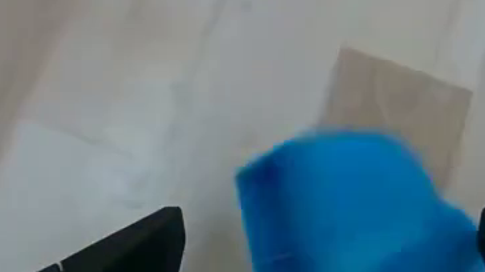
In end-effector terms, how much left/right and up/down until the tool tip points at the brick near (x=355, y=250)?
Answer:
0.4 centimeters right, 0.2 centimeters down
